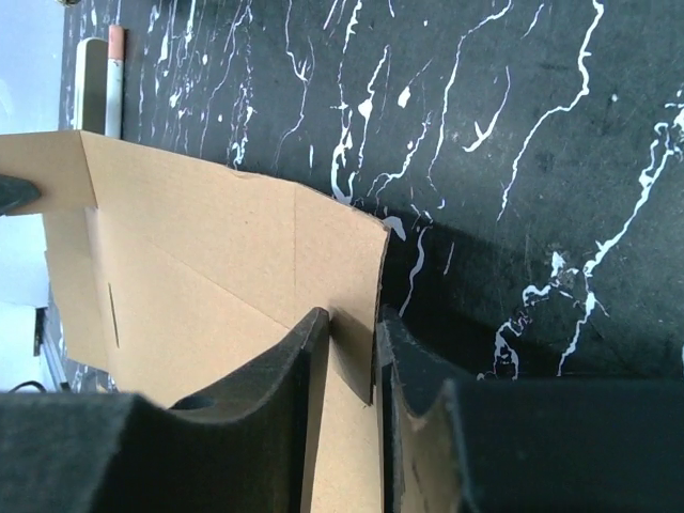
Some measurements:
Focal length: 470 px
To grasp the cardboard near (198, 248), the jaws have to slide left.
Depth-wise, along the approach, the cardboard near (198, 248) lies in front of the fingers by seventy-six millimetres.
